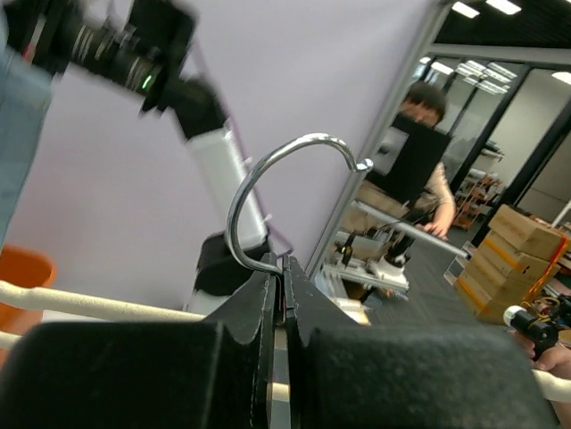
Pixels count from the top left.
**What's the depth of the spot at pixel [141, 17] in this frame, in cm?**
37.4 cm.

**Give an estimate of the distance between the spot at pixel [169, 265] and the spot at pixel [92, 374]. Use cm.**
93.3 cm.

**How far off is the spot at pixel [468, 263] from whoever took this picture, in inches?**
147.1 in.

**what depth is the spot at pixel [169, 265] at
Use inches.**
35.9 in.

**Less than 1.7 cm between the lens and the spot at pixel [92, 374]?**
No.

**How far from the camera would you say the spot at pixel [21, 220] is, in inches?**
31.9 in.

